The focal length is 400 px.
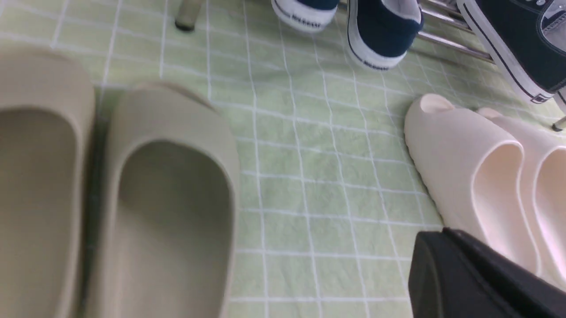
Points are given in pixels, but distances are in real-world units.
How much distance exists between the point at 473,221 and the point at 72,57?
0.422 meters

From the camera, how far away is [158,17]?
0.439 meters

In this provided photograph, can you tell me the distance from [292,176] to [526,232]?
0.271 meters

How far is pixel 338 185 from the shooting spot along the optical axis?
416 mm

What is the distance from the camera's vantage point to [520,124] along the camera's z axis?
521 millimetres

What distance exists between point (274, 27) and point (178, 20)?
13.2cm

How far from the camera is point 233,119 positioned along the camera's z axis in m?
0.404

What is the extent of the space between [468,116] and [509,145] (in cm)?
5.6

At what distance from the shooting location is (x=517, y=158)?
0.464 meters

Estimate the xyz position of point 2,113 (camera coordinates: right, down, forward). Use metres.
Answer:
(-0.207, -0.037, 0.293)

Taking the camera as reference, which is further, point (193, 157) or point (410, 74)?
point (410, 74)

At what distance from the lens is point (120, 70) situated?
0.378 m

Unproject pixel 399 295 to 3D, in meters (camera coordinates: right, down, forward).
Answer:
(0.107, 0.123, 0.374)

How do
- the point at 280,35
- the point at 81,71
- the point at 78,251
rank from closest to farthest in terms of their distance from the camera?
the point at 78,251 → the point at 81,71 → the point at 280,35

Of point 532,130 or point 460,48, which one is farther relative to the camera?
point 460,48

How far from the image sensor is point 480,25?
593 millimetres

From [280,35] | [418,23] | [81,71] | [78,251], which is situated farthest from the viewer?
[280,35]

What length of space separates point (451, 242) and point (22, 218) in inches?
10.32

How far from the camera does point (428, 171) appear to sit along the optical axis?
0.462 metres

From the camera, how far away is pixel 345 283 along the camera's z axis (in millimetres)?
356

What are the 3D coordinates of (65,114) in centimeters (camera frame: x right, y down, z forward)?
(-13.6, -3.1, 24.8)

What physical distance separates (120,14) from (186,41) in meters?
0.070
